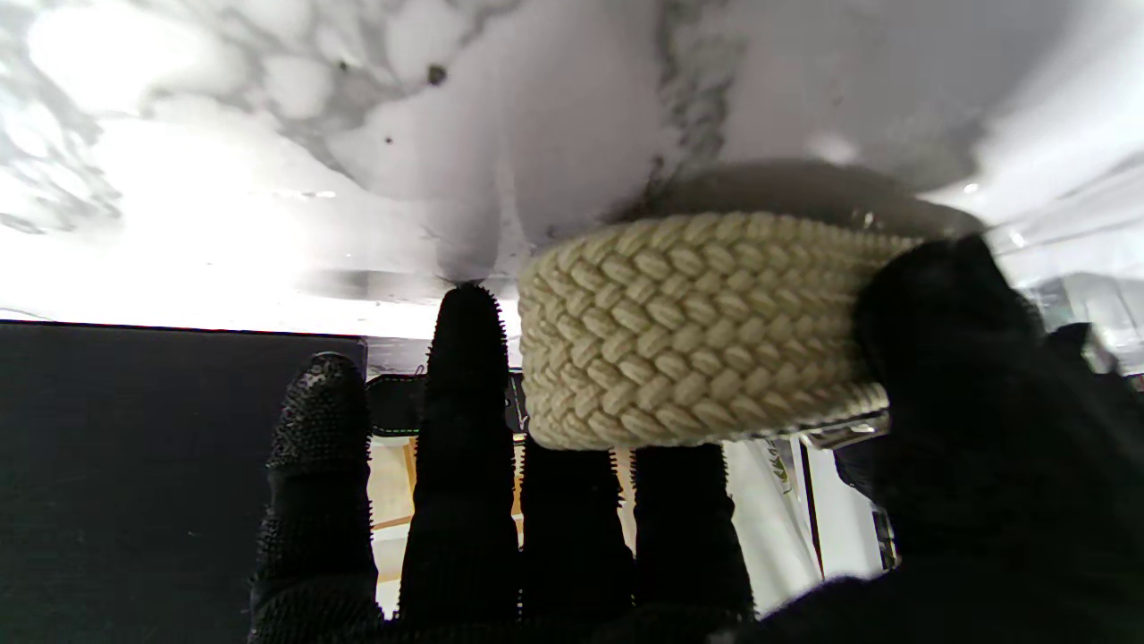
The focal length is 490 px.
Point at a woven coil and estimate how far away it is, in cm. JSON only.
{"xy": [689, 350], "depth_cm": 7.2}
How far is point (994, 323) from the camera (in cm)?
6.3
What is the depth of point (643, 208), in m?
0.096
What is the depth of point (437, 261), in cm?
11.5
